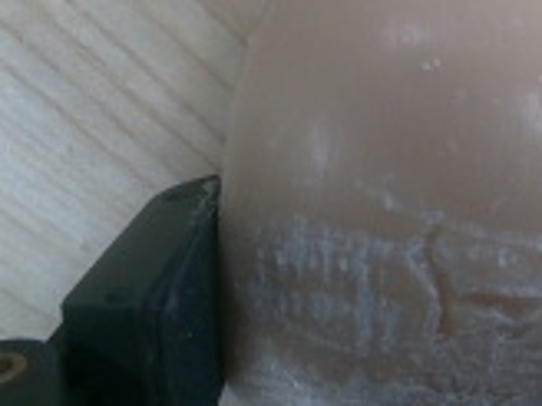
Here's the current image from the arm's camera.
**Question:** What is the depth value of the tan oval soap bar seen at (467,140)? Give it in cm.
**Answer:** Estimated at 6.4 cm.

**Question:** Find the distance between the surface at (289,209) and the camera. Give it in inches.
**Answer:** I'd say 2.8 in.

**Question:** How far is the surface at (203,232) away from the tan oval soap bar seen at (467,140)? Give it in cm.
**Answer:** ~3.1 cm

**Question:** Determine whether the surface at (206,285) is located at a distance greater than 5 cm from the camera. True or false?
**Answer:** True.

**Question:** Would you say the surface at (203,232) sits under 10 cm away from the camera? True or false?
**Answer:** True.

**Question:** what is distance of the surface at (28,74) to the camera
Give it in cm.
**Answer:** That's 10.2 cm.

